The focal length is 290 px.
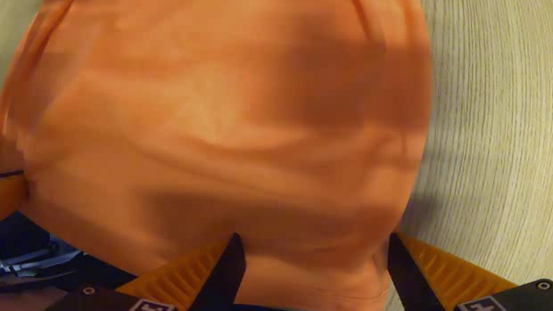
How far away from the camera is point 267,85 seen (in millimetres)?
132

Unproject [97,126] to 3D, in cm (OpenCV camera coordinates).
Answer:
(-10.8, -1.6, 14.7)

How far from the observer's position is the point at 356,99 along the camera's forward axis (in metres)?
0.127

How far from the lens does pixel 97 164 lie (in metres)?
0.151

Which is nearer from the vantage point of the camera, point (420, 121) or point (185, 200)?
point (420, 121)

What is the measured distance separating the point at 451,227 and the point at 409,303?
0.169 feet

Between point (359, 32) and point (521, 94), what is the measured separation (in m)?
0.106

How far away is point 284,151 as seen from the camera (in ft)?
0.436

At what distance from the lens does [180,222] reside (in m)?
0.145

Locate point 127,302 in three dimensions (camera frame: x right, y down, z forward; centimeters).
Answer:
(-5.2, 5.9, 7.6)

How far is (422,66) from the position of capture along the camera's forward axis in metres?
0.120

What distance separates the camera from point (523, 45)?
11.3 centimetres

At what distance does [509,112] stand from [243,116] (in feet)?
0.479

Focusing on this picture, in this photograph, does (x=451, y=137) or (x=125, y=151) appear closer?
(x=451, y=137)

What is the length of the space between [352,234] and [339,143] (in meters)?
0.051

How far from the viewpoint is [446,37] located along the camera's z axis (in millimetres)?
123

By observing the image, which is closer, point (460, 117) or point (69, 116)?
point (460, 117)

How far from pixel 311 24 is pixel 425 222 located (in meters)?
0.128

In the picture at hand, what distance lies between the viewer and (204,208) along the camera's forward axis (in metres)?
0.142

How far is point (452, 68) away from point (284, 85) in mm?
91

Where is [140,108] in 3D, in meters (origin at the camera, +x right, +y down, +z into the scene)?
(-0.075, -0.027, 0.141)
